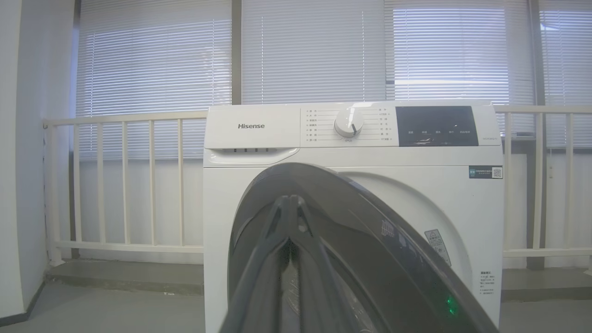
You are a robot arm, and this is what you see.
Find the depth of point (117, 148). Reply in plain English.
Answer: In camera coordinates, point (117, 148) has a depth of 121.2 cm.
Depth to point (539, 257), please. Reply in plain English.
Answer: Along the camera's viewing axis, point (539, 257) is 119.7 cm out.
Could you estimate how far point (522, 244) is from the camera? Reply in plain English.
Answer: Point (522, 244) is at a depth of 116.9 cm.
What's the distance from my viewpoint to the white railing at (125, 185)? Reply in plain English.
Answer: Measured from the camera, the white railing at (125, 185) is 116.0 cm away.
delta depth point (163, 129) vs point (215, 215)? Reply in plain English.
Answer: The range offset of point (163, 129) beyond point (215, 215) is 74.2 cm.
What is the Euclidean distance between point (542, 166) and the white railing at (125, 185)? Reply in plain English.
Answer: Point (542, 166) and the white railing at (125, 185) sit about 208.2 cm from each other.
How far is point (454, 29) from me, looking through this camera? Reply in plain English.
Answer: Point (454, 29) lies at roughly 114.8 cm from the camera.
